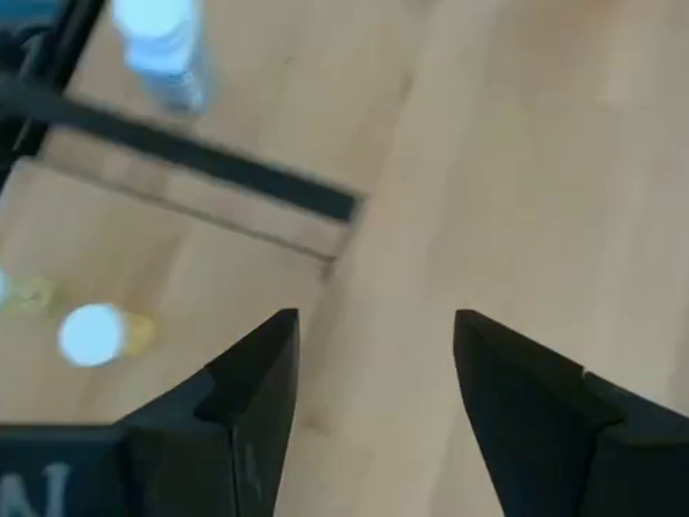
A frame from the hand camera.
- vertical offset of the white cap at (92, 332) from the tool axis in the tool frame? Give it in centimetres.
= down: 4.5
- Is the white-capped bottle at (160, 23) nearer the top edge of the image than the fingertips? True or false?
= true
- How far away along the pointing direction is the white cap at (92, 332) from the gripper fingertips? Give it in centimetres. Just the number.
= 7.8
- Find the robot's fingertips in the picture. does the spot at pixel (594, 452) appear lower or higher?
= lower
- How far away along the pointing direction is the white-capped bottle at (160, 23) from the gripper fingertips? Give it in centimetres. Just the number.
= 18.1
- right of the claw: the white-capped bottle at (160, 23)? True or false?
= false
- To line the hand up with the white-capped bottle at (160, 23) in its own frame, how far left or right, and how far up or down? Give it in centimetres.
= left: 10.2 and up: 8.5
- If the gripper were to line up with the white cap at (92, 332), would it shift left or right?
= left
